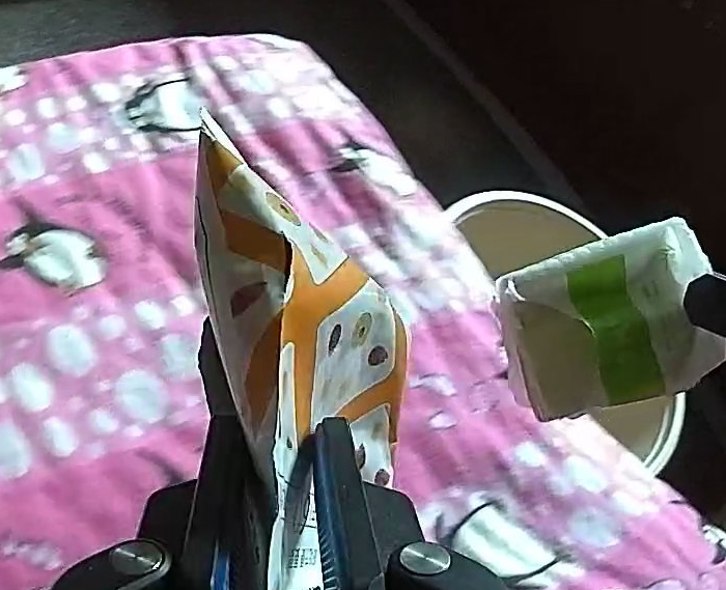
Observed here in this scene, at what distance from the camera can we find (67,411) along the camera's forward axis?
23.3 cm

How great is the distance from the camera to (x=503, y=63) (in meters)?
1.304

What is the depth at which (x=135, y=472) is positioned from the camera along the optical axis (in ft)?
0.755

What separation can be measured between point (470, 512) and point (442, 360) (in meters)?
0.076

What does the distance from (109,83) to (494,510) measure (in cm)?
30.3

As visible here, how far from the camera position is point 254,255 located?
0.114 m

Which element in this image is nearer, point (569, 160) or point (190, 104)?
point (190, 104)

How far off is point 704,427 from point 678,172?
48.5 centimetres

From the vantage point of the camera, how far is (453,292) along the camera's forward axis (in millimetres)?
337

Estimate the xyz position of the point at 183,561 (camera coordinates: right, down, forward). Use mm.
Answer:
(-23, 35, 77)

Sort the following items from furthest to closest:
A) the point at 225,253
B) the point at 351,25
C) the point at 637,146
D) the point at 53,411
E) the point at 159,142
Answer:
the point at 351,25 → the point at 637,146 → the point at 159,142 → the point at 53,411 → the point at 225,253

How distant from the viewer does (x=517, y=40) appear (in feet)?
4.114

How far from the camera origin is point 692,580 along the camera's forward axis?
24.3cm

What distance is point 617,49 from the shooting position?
107.9 centimetres

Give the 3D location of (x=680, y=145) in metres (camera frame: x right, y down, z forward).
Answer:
(0.587, -0.265, 1.046)

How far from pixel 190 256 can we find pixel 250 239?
0.188 meters

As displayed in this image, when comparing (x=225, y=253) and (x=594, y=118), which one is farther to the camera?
(x=594, y=118)

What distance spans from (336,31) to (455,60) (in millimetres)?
283

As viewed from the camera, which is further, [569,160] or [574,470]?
[569,160]

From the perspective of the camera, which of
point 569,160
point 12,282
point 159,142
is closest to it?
point 12,282

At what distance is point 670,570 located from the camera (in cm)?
24.7

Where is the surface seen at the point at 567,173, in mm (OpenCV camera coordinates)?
(431, -248, 1273)

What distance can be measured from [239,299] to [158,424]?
0.500 feet
